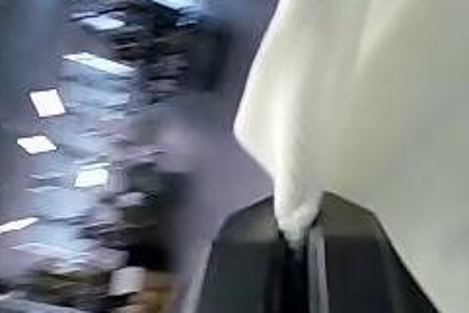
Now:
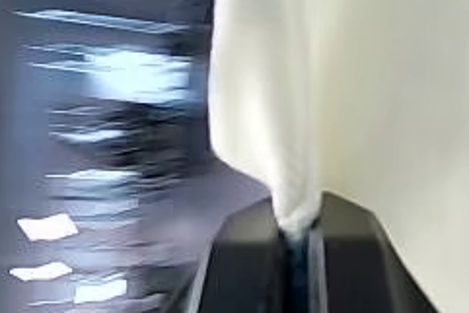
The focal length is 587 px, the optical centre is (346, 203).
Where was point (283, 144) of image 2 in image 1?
moved
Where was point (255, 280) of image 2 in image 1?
on the gripper
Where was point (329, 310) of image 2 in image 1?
on the gripper
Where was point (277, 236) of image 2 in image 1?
on the gripper
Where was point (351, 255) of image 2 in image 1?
on the gripper
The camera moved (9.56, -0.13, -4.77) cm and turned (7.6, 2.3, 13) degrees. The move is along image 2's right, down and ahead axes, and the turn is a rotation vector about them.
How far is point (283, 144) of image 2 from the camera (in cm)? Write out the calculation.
Match in image 1: it moved, so can't triangulate
Estimated depth ≈ 7.9 cm
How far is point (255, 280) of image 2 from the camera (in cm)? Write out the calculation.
Match in image 1: it moves with the camera, so can't triangulate
Estimated depth ≈ 6.8 cm
